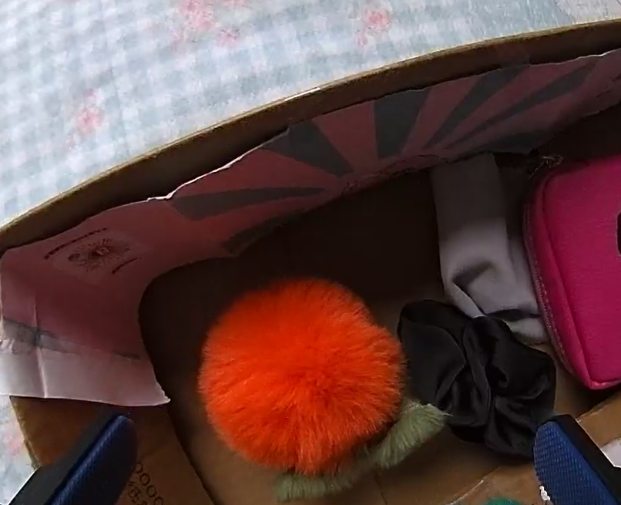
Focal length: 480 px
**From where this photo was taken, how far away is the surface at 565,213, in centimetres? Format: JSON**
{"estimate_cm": 18.3}

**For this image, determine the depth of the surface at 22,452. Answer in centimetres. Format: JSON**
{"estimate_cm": 21.5}

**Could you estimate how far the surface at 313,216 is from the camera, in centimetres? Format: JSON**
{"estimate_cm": 21.9}

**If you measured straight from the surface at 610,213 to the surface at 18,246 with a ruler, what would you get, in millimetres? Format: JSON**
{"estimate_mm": 228}

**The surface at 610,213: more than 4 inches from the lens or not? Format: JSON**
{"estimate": true}

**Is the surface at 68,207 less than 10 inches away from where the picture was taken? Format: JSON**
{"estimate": true}

